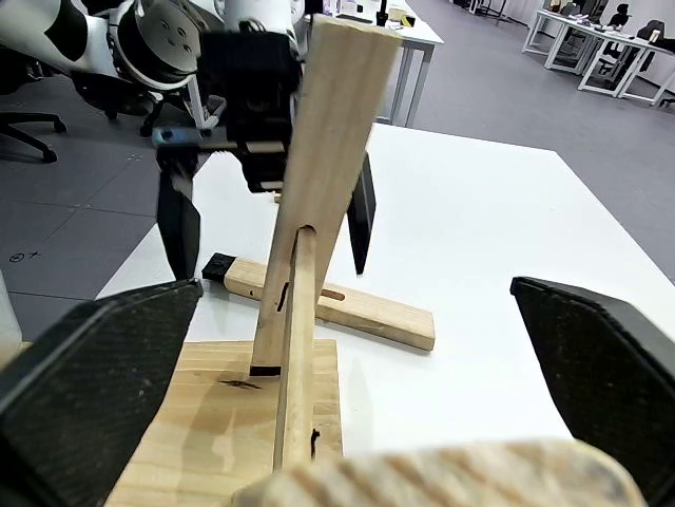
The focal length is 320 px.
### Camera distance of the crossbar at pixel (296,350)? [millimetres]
116

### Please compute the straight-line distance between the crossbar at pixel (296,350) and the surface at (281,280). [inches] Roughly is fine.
3

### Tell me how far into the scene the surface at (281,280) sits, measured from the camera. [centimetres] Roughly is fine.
18

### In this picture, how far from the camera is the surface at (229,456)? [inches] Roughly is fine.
8

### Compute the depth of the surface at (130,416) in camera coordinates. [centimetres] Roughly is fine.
7

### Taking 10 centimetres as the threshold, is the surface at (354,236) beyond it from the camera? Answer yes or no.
Yes.

